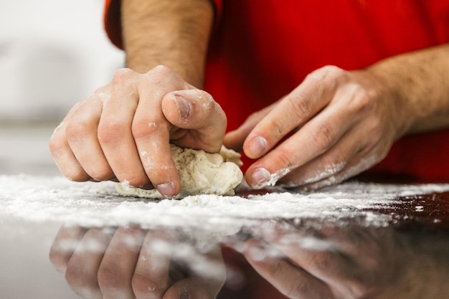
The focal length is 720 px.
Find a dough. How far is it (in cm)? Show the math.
Position in the image: (197, 173)
Opposite edges: (117, 189), (240, 165)
Size in the image = √((240 − 117)² + (189 − 165)²) = 125 px
Physical size ≈ 7.3 cm
Depth = focal length × physical size ÷ size in the image = 720 × 7.3 ÷ 125 = 42.0 cm
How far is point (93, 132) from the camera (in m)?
0.385
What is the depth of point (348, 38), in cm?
59.0
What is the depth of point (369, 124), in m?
0.463
